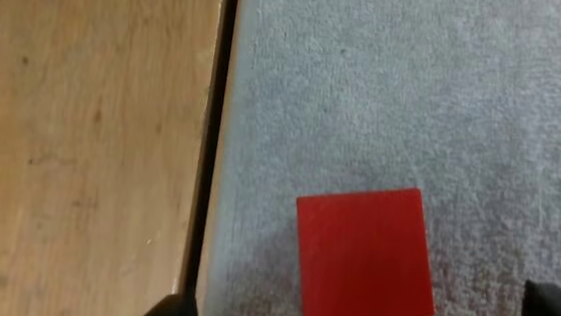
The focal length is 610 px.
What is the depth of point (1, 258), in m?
0.221
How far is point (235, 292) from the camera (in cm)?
22.1
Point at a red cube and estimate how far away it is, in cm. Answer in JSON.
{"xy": [366, 255], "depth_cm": 18.5}
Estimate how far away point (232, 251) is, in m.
0.224
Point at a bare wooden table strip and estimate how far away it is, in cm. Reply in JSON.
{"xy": [101, 109], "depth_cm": 23.5}
